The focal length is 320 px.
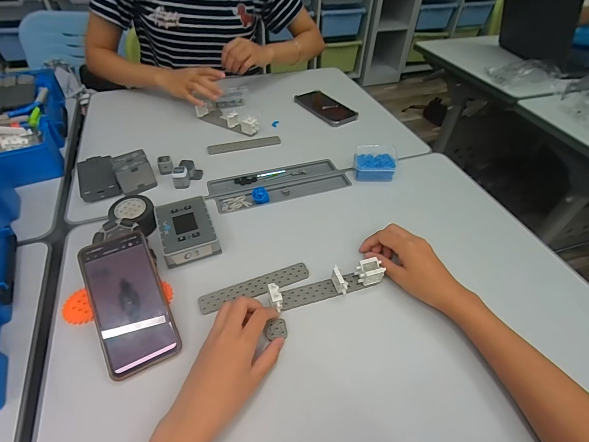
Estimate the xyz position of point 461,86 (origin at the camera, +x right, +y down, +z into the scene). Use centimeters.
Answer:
(54.8, -44.2, 104.5)

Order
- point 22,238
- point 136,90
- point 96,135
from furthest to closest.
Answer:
point 136,90 → point 96,135 → point 22,238

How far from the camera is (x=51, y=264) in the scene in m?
0.44

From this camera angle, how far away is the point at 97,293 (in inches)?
14.48

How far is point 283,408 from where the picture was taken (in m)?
0.33

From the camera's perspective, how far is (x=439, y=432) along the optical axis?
1.031 feet

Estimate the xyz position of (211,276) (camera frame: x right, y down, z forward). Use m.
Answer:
(-0.115, 0.077, 0.440)

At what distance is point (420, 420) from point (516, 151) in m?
1.32

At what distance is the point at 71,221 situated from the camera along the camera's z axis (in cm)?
50.5

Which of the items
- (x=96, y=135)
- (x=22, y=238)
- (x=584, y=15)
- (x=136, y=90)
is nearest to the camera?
(x=22, y=238)

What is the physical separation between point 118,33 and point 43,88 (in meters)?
0.23

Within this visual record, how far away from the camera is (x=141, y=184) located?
539mm

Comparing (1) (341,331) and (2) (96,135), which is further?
(2) (96,135)

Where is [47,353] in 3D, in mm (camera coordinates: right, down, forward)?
(-282, 151, 363)

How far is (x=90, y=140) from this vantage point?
0.64 m

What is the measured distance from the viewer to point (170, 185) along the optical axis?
0.57 m

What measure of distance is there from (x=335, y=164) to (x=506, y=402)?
443 mm

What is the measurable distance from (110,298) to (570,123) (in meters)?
1.03

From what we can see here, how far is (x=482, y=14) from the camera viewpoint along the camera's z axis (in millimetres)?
2063

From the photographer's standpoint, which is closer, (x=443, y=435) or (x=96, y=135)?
(x=443, y=435)

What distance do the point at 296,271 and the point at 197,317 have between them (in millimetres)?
141

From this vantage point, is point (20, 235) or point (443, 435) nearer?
point (443, 435)

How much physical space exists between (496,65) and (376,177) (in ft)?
2.28
